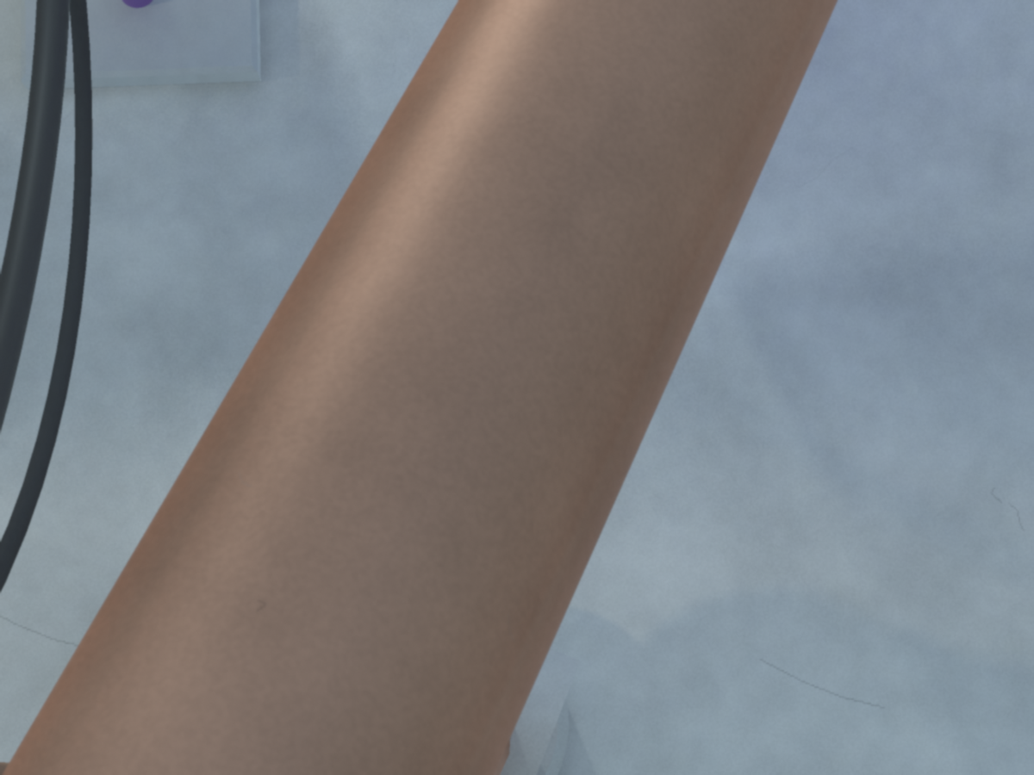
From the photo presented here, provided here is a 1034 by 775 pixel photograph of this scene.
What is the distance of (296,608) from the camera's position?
24.8 cm

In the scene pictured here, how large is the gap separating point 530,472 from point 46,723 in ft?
0.20

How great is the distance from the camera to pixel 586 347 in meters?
0.28

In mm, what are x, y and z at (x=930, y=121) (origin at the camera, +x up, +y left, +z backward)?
(103, -160, -897)

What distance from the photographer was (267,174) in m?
0.89

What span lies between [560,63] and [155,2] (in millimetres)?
619

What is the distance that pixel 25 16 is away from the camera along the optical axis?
88.9cm

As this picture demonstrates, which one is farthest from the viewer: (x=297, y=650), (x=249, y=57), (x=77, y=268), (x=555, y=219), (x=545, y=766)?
(x=249, y=57)

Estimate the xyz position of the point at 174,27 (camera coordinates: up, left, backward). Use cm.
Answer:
(13.8, 13.1, -88.8)

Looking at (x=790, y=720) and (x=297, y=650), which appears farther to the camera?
(x=790, y=720)

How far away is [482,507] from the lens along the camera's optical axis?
0.26 meters

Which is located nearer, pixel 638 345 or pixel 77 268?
pixel 638 345

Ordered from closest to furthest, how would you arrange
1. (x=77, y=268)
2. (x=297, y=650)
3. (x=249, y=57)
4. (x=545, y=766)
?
(x=297, y=650) < (x=77, y=268) < (x=545, y=766) < (x=249, y=57)

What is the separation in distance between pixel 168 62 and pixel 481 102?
0.61m

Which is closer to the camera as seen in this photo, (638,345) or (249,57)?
(638,345)

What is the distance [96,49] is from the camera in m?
0.89

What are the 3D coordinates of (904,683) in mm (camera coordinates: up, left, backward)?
(-109, -143, -858)

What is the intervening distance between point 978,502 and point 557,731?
0.604 feet

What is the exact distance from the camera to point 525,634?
0.27 meters

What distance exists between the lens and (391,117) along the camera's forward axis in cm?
30.5

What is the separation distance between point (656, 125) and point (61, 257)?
0.62 metres

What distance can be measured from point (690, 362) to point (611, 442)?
1.972 ft

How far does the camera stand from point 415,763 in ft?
0.81
